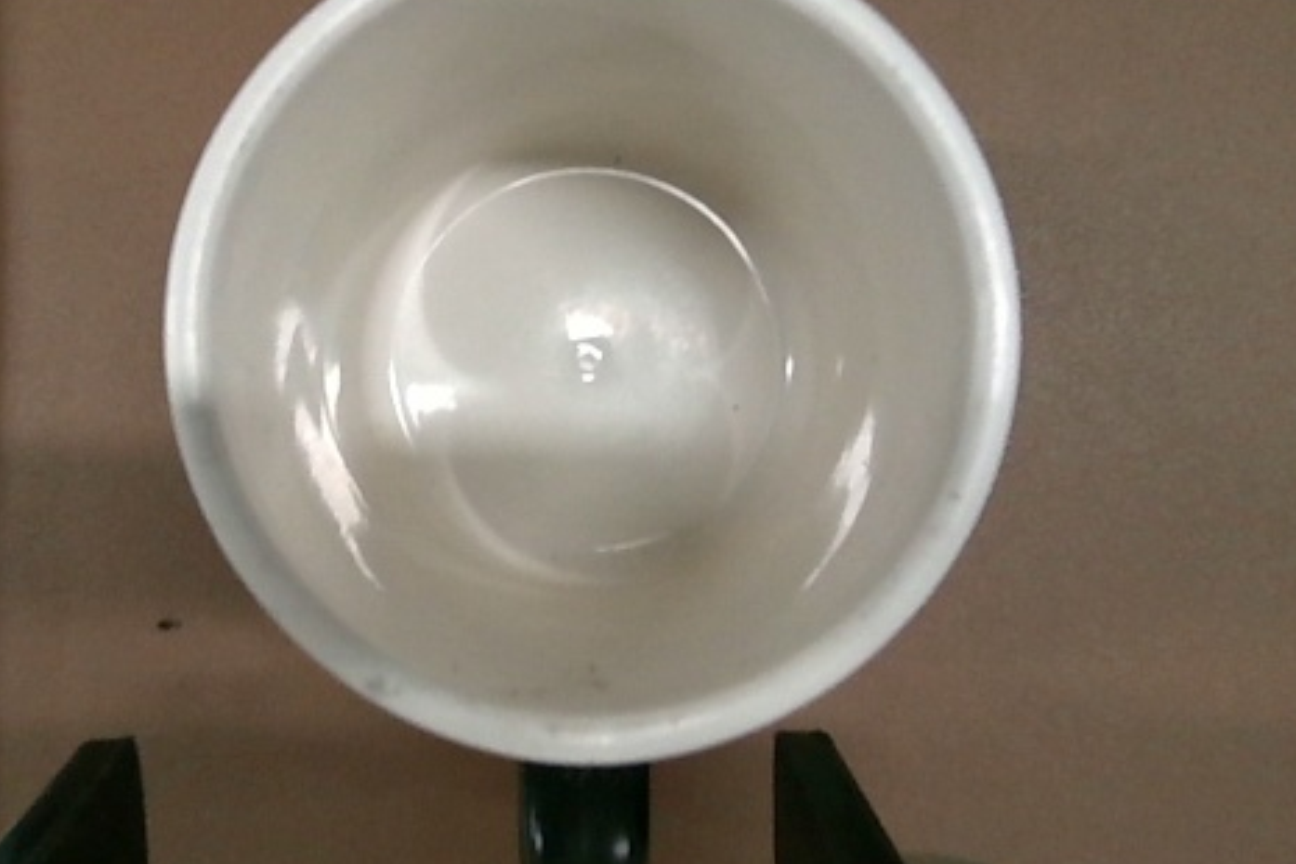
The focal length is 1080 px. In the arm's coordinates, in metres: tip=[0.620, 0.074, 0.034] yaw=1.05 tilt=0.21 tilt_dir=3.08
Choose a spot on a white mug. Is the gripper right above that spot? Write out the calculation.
White mug: pixel (595, 335)
Spot straight below the gripper: (492, 693)
Offset right in the picture ≈ 0.022 m
Offset up in the picture ≈ 0.067 m
Picture right, in the arm's axes = (cos(yaw), sin(yaw)) = (cos(1.05), sin(1.05)) = (0.498, 0.867)
Picture up, in the arm's axes = (-sin(yaw), cos(yaw)) = (-0.867, 0.498)
Move = offset right * picture right + offset up * picture up = 0.022 * (0.498, 0.867) + 0.067 * (-0.867, 0.498) = (-0.047, 0.052) m
Target = tip + move = (0.620, 0.074) + (-0.047, 0.052) = (0.573, 0.126) m
Length of the move = sqrt((-0.047)^2 + 0.052^2) = 0.070 m
Lined up (within 0.02 m)? 0.070 >= 0.02, so no
